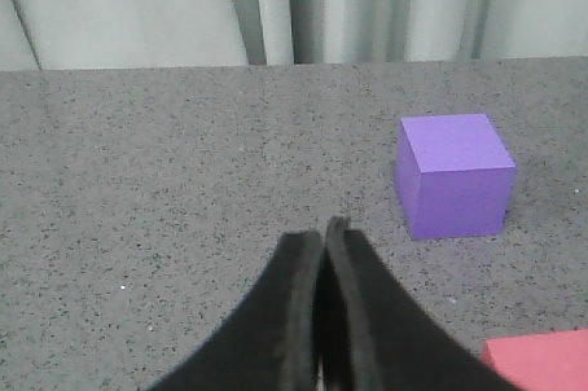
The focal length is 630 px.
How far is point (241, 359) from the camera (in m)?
0.07
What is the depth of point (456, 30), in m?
0.62
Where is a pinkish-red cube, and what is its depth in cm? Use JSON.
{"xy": [574, 369], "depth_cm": 28.1}
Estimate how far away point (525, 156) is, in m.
0.50
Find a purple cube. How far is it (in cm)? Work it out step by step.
Position in the image: (456, 167)
Edges: (452, 116), (458, 236)
Span in pixels = √((458 - 452)² + (236 - 116)²) = 120 px
True span ≈ 8.1 cm
Depth = focal length × true span / span in pixels = 630 × 8.1 / 120 = 42.5 cm
